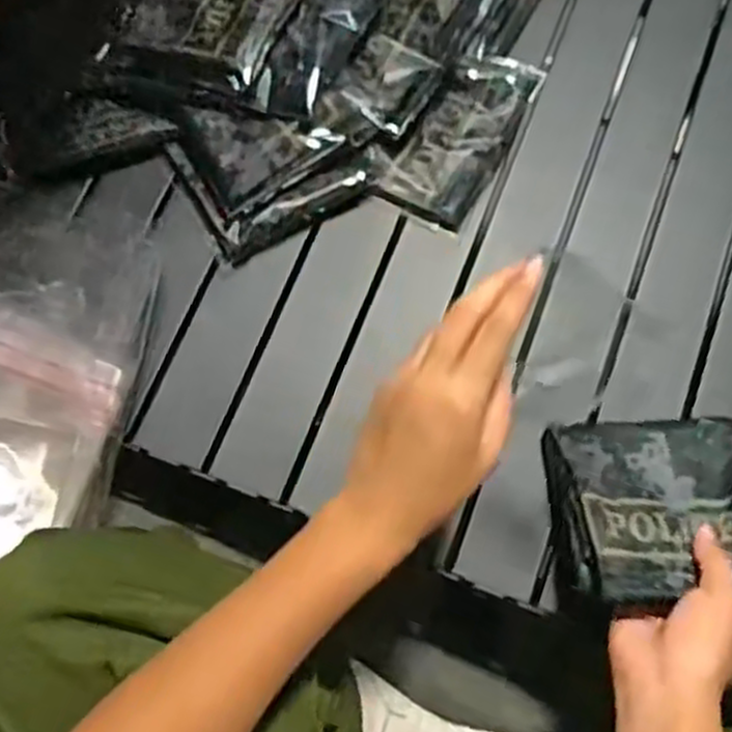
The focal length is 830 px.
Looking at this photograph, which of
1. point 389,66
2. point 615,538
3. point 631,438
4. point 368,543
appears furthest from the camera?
point 389,66

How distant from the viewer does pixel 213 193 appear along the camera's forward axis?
1.995 ft

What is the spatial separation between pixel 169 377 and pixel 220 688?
26.2 cm

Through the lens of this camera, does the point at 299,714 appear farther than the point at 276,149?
No

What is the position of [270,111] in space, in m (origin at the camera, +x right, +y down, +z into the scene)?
(-0.069, -0.182, 0.591)

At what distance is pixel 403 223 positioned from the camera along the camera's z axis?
2.064 ft

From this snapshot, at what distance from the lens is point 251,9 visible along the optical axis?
1.966ft

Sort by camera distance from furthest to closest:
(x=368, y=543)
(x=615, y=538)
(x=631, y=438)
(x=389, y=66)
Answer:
1. (x=389, y=66)
2. (x=631, y=438)
3. (x=615, y=538)
4. (x=368, y=543)

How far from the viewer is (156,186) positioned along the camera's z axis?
627 millimetres

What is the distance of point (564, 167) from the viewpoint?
65.2 cm

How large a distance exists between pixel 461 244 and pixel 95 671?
38.6 cm

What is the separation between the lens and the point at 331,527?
40.5cm

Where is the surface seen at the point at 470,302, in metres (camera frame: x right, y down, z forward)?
(0.051, -0.031, 0.413)

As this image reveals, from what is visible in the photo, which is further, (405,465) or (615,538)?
(615,538)

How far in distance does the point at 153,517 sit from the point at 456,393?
28.4cm

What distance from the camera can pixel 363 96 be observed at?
0.606 m

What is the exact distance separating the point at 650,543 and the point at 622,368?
134 mm

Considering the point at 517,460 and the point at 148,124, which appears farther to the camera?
the point at 148,124

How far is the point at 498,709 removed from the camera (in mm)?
587

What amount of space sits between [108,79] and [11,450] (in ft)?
0.953

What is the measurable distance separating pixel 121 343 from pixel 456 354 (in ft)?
0.822

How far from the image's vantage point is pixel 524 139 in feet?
2.156

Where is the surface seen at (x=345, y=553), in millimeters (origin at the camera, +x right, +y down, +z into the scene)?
(-10, 91, 401)
